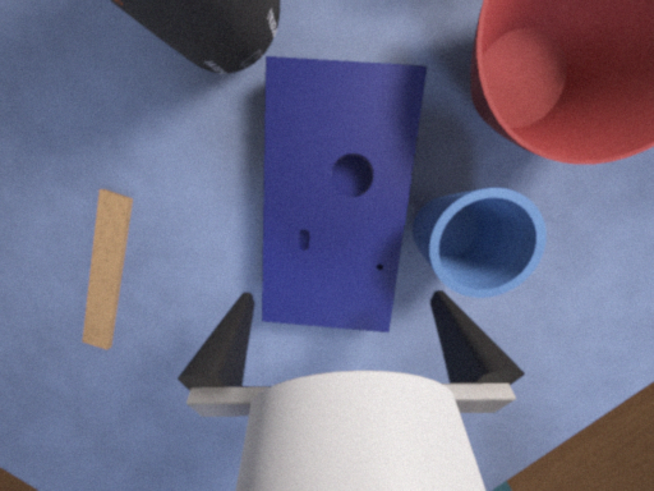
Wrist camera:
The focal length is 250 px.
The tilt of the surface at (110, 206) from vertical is 90 deg.
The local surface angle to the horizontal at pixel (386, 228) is 0 deg.
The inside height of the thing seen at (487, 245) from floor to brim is 50 millimeters.
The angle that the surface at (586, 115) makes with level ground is 64 deg.
